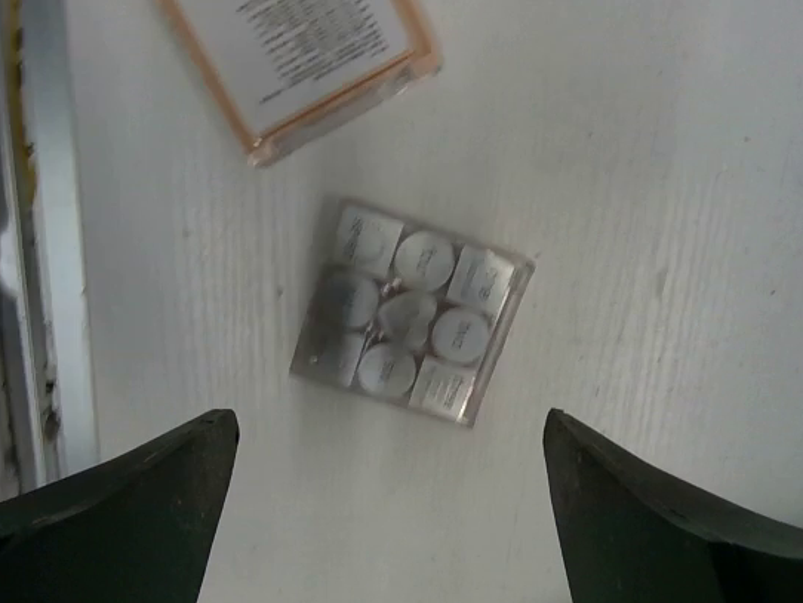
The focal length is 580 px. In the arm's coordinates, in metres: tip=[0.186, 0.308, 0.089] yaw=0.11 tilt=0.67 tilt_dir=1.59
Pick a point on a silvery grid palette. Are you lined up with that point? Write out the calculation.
Silvery grid palette: at (411, 313)
Spot straight below the gripper: (384, 365)
Offset right in the image ~ 0.010 m
Offset up in the image ~ 0.020 m
Image right, in the arm's axes = (cos(yaw), sin(yaw)) = (cos(0.11), sin(0.11)) = (0.994, 0.110)
Image up, in the arm's axes = (-sin(yaw), cos(yaw)) = (-0.110, 0.994)
Move = offset right * image right + offset up * image up = 0.010 * (0.994, 0.110) + 0.020 * (-0.110, 0.994) = (0.008, 0.021) m
New position = tip + move = (0.186, 0.308) + (0.008, 0.021) = (0.194, 0.329) m
Distance to move = sqrt(0.008**2 + 0.021**2) = 0.022 m
Lined up (within 0.02 m)? 0.022 >= 0.02, so no
